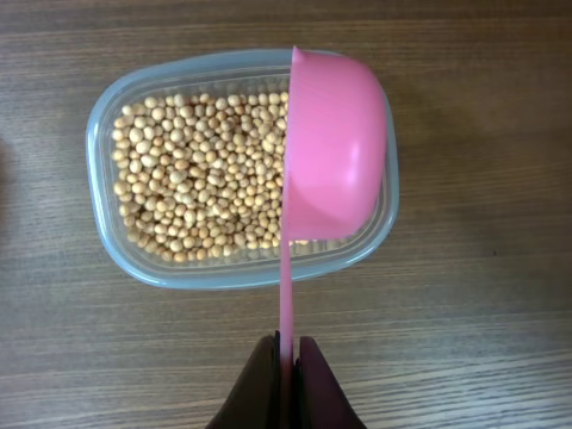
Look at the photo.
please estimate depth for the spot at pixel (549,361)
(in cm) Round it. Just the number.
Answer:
29
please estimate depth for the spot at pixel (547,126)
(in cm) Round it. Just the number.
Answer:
28
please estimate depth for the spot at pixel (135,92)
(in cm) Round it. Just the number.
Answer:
20
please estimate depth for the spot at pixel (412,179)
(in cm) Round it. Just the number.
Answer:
28
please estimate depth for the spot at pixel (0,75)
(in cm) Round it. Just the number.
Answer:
26
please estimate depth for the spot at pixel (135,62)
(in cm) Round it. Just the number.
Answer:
26
